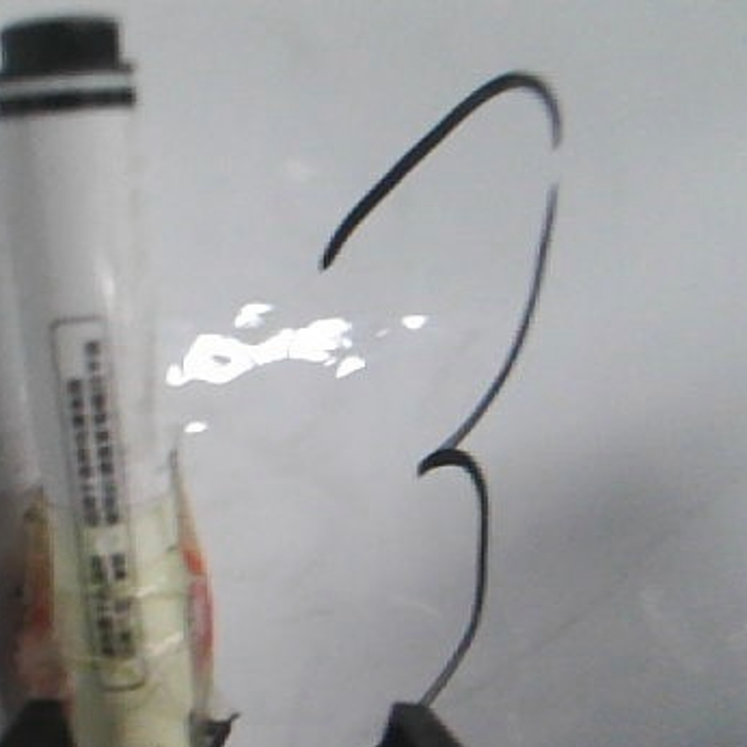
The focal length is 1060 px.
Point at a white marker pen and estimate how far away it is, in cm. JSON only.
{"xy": [65, 87], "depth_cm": 10.3}
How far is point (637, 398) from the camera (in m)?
0.210
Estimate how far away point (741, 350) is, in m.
0.228
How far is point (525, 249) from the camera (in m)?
0.181
